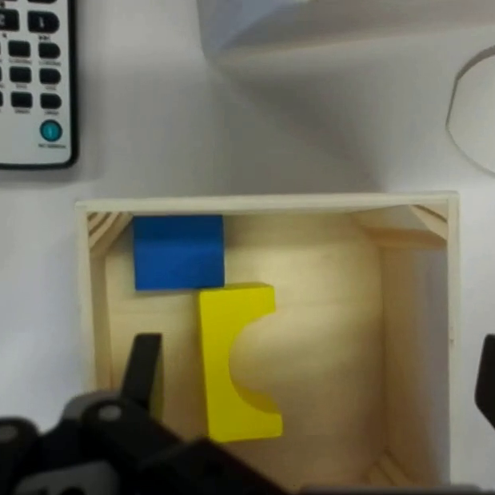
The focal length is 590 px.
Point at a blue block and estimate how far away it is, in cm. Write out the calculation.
Position in the image: (179, 252)
Opposite edges: (133, 254), (224, 251)
Size in pixels = sqrt((224 - 133)**2 + (254 - 251)**2) = 91 px
Physical size ~ 3.6 cm
Distance = focal length * physical size / size in pixels = 590 * 3.6 / 91 = 23.3 cm
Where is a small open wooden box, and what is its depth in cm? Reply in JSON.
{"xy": [445, 324], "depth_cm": 21.2}
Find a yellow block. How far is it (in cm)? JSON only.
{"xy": [216, 360], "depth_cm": 23.1}
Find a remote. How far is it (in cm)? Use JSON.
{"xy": [7, 80], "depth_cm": 21.1}
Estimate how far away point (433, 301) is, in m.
0.218
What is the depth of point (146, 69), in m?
0.234
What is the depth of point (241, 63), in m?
0.238
